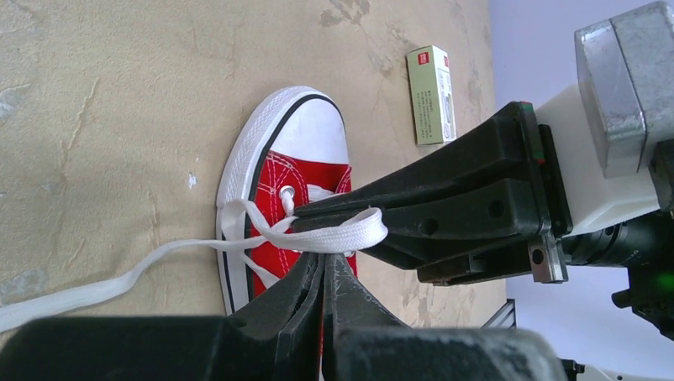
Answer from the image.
Operator: Camera distance of the surface at 139,57?
Robot: 18.3 cm
Operator: Between the surface at 271,205 and the surface at 530,253, what's closest to the camera?
Robot: the surface at 530,253
Operator: Estimate the distance between the camera and the surface at 290,305.
Robot: 8.4 cm
Operator: Distance between the surface at 478,223 and the surface at 86,70 please
Robot: 18.6 cm
Operator: Does the surface at 478,223 sit beyond the 21 cm mark from the camera? Write 1 for yes and 0 for no.
Robot: 0
Operator: What's the depth to the surface at 86,70?
Robot: 16.4 cm
Operator: How far away from the viewer does the surface at 463,203 sit?
Robot: 15.5 cm
